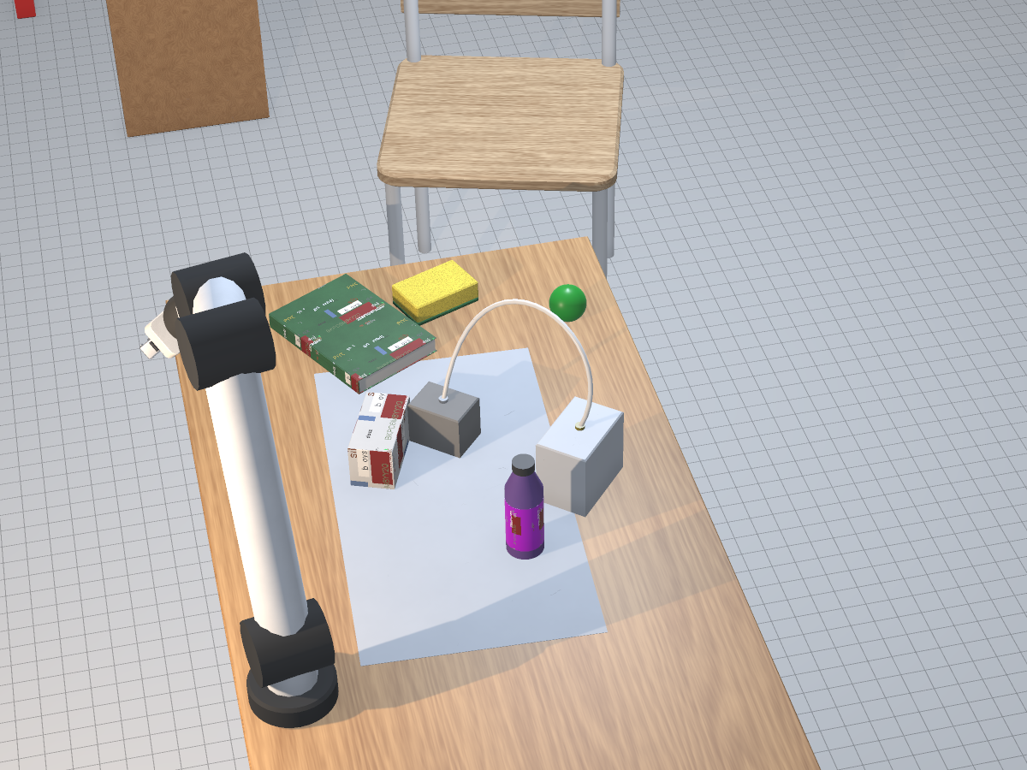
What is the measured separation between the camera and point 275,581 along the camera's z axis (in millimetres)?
2678

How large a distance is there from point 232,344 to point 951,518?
1.859 meters

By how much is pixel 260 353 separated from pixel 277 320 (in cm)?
79.9

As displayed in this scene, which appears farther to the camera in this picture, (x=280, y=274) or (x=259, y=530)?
(x=280, y=274)

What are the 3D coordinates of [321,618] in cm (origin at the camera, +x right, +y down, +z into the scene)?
(-23.3, 28.3, 272.5)

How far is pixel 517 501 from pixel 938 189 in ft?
7.100

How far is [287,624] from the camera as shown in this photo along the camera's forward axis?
2.703m

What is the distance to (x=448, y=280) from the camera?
3.408 meters

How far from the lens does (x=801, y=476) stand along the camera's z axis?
411.1 centimetres

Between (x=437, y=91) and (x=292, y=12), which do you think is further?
(x=292, y=12)

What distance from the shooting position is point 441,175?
13.366 feet

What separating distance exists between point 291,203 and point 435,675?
2156 mm

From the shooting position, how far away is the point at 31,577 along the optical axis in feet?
12.952

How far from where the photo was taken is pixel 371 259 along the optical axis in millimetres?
4652

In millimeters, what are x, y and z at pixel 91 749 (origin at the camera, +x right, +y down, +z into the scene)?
(-684, 591, 3639)

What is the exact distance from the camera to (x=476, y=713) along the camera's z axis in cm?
278.2
